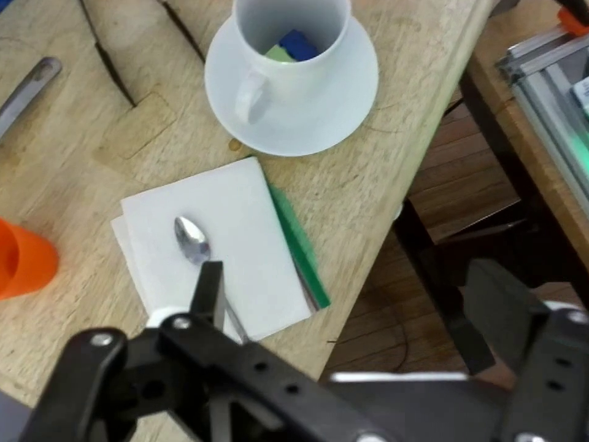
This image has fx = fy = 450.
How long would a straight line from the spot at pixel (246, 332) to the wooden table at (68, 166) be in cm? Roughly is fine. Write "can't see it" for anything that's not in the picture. 25
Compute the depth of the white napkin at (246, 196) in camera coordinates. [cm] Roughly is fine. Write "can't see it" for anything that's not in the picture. 45
